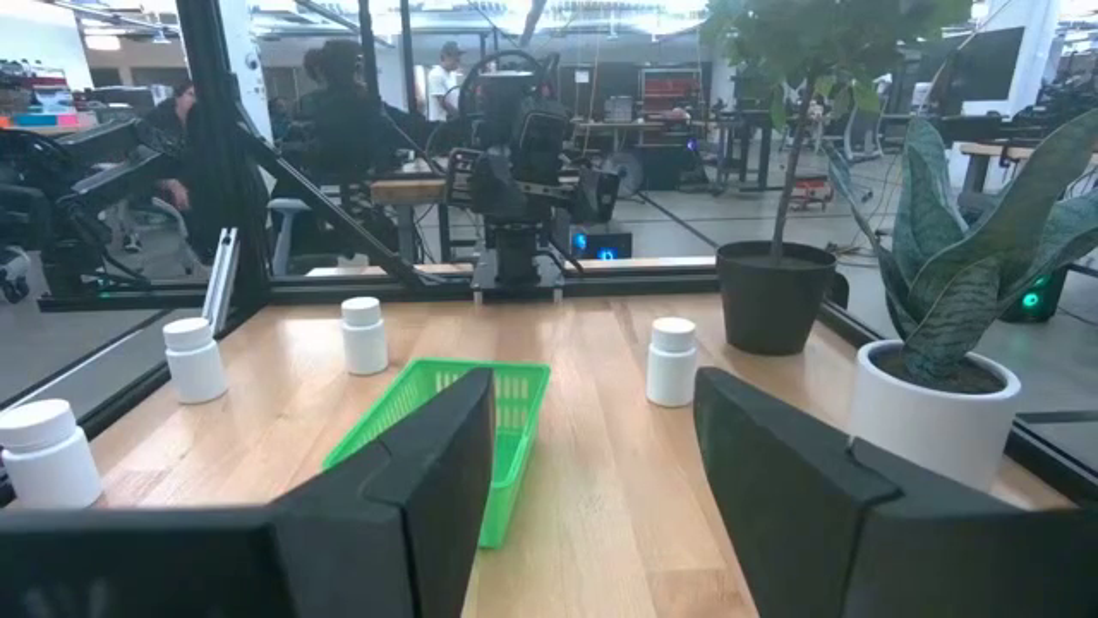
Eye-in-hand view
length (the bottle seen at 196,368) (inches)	3
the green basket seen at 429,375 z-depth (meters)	0.43
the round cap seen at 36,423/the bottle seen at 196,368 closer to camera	round cap
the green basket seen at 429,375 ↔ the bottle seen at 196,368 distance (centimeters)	24
